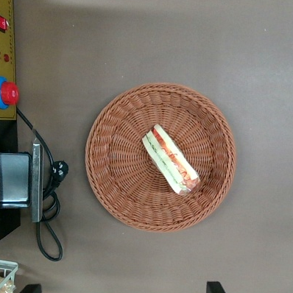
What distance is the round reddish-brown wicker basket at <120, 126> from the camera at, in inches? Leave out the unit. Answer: 22.9
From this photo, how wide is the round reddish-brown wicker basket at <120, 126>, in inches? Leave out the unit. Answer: 11.4
